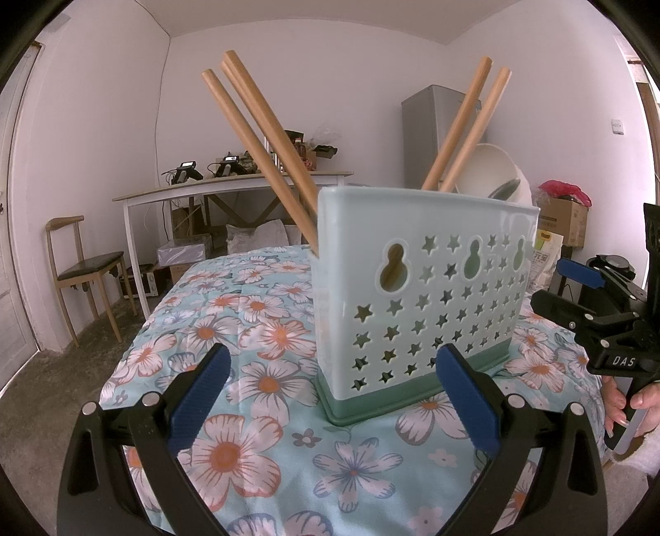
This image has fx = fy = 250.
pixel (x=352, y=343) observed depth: 0.131 meters
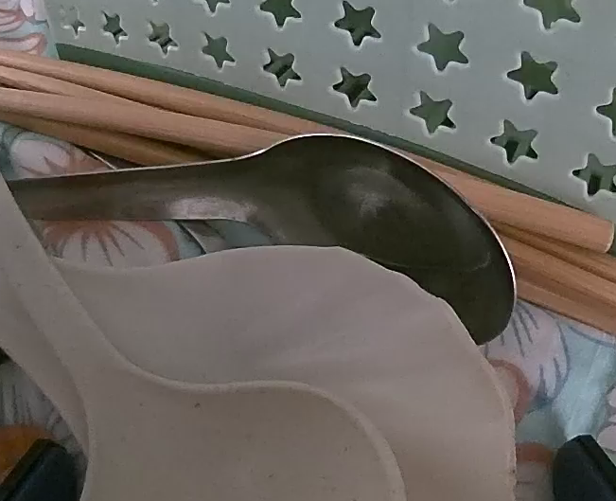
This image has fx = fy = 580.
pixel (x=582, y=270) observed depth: 0.142 meters
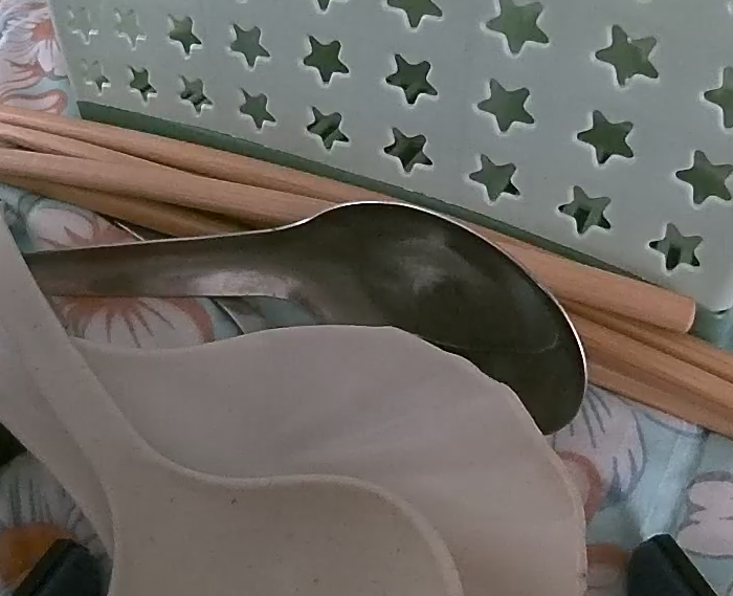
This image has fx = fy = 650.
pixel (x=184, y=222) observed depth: 0.182 meters
